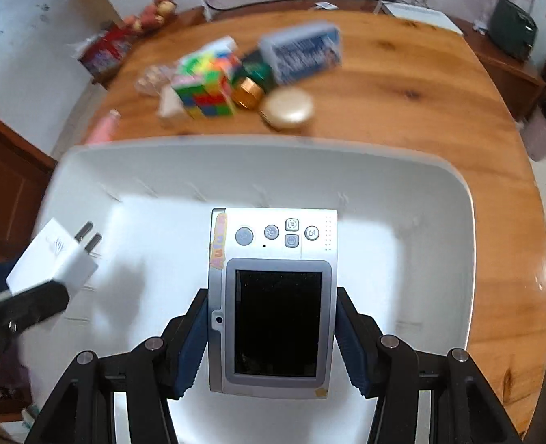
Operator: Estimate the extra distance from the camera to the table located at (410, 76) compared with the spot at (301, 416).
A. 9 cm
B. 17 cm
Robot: A
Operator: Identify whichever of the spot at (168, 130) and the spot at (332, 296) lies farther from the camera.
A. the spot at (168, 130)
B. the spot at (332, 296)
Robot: A
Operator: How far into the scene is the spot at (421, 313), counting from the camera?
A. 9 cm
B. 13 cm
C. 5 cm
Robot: B
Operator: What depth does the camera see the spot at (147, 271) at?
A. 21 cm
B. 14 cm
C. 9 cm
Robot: A
